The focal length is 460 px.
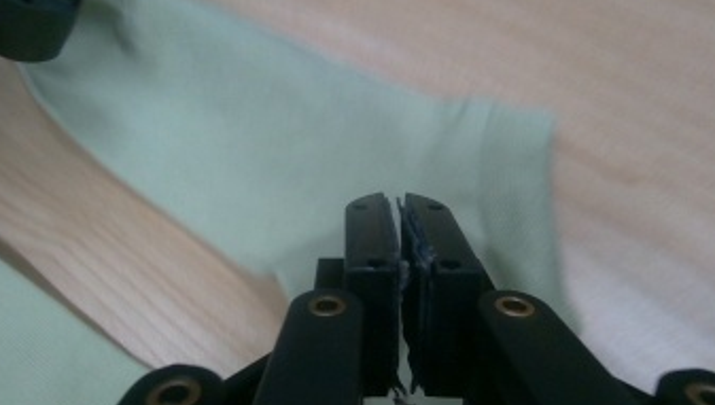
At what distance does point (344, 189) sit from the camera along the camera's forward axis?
14.0 cm

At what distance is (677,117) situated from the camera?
14.6 cm

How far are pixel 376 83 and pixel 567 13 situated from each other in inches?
2.88

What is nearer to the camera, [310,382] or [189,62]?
[310,382]

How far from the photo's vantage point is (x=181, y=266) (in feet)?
0.434

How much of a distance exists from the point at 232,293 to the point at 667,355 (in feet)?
0.379

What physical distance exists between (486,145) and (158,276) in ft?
0.348

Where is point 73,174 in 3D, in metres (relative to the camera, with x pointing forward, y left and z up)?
(0.147, 0.092, 0.009)

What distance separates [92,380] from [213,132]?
0.265 ft

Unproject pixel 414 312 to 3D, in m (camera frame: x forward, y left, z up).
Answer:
(0.084, -0.010, -0.020)

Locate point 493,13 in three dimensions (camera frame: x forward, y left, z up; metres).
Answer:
(0.166, -0.048, 0.067)

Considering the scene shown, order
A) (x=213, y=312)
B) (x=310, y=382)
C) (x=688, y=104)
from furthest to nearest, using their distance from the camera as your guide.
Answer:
1. (x=688, y=104)
2. (x=213, y=312)
3. (x=310, y=382)

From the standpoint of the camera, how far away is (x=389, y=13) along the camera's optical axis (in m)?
0.168

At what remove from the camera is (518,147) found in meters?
0.144

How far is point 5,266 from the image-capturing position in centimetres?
13.5

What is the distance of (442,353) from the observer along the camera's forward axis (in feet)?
0.254

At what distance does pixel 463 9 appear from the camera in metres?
0.168

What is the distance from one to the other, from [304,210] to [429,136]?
0.046 m

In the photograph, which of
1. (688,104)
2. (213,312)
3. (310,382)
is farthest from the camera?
(688,104)

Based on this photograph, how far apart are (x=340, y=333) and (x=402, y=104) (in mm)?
102

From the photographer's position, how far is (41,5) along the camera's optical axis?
11.8 cm

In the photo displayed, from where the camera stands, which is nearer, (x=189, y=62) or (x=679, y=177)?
(x=679, y=177)

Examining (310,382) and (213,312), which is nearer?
(310,382)
